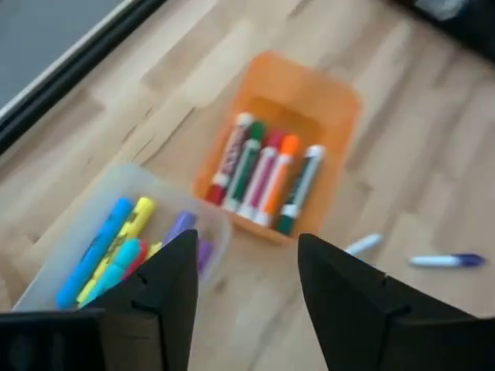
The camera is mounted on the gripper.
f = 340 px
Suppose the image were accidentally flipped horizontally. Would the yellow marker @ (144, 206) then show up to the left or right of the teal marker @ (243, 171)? right
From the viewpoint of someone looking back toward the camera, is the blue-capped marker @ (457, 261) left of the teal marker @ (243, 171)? yes
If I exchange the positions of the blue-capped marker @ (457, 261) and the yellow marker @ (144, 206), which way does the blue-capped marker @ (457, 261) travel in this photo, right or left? left
